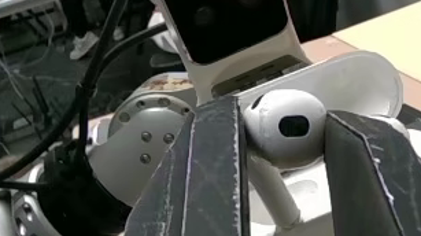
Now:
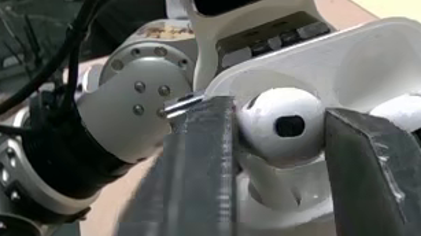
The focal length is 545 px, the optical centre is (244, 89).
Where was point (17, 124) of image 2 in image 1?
[32, 180]
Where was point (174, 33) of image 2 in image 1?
[176, 84]
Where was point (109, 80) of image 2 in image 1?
[117, 132]
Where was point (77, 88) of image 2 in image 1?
[87, 142]
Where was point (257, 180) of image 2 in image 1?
moved
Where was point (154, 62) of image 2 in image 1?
[158, 112]
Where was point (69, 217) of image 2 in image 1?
out of view
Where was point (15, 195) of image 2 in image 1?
out of view
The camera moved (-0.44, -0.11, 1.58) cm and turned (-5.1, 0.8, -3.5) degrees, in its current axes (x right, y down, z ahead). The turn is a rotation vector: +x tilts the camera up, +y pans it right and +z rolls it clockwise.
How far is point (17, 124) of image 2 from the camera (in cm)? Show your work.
Match in image 1: (32, 180)
Lens distortion: small
Corrected for the turn = (32, 180) rotated by (5.1, -0.8, 3.5) degrees = (22, 118)
Parallax in y = 118 − 124 = -6 px, too small to triangulate
Estimated depth ≈ 28.3 cm
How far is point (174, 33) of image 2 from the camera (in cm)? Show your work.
Match in image 1: (176, 84)
Lens distortion: small
Corrected for the turn = (176, 84) rotated by (5.1, -0.8, 3.5) degrees = (170, 31)
Parallax in x = 170 − 174 = -4 px, too small to triangulate
Estimated depth ≈ 26.0 cm
